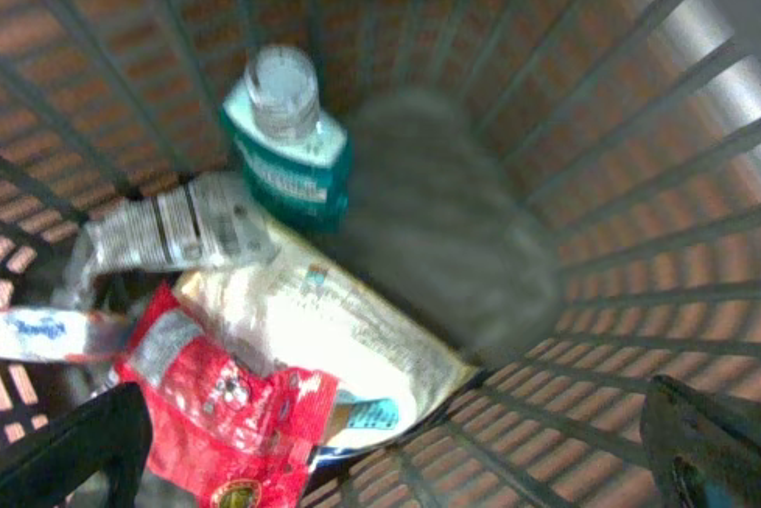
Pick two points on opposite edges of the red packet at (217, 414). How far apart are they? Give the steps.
Actual size ≈ 13.0 cm
Endpoints: (118, 361), (307, 463)
Size in pixels = sqrt((307 - 118)^2 + (463 - 361)^2) = 215 px
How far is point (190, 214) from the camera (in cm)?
33.6
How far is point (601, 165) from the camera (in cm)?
30.3
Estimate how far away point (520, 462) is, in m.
0.225
